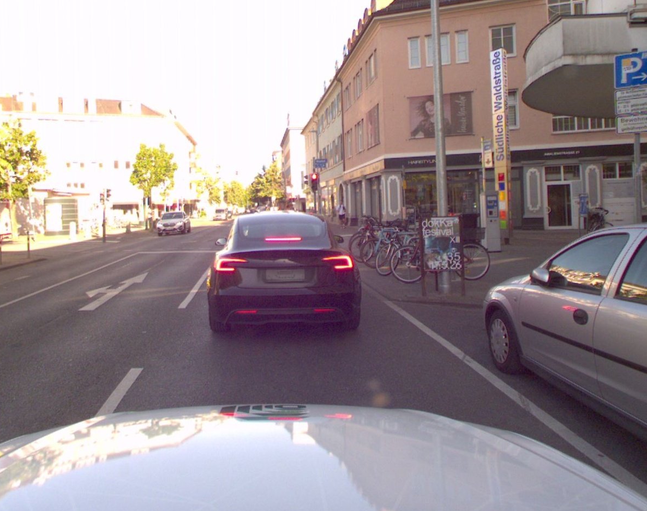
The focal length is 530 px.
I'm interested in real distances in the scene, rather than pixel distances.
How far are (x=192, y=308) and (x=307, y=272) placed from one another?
8.92 ft

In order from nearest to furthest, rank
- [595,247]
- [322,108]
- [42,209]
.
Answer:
[595,247], [42,209], [322,108]

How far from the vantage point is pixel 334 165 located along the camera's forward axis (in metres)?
44.7

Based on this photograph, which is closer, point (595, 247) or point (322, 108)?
point (595, 247)

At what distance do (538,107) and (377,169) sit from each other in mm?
15643

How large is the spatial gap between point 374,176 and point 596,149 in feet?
35.1

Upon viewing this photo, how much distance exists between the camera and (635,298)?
3397mm

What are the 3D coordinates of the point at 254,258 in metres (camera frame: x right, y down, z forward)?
(-0.80, 0.02, 5.78)

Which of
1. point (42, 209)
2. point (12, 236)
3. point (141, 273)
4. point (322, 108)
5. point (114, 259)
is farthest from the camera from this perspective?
point (322, 108)

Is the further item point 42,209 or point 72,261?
point 42,209

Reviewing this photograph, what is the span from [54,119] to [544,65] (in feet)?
257

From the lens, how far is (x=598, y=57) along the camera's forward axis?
9092 mm

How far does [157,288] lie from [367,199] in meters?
23.8

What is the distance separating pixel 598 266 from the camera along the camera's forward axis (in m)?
3.81

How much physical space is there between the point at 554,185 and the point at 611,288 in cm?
2903

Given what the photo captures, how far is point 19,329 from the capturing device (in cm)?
657

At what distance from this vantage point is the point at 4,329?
21.9 feet

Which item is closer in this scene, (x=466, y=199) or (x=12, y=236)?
(x=466, y=199)

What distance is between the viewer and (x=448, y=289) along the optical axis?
8.97 meters

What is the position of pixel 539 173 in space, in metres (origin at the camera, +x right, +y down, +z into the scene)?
(9.87, -3.88, 26.08)

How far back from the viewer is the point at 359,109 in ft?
109

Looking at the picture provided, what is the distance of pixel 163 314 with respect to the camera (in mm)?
7569

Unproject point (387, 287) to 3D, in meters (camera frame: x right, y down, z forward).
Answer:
(1.07, 0.53, 9.88)
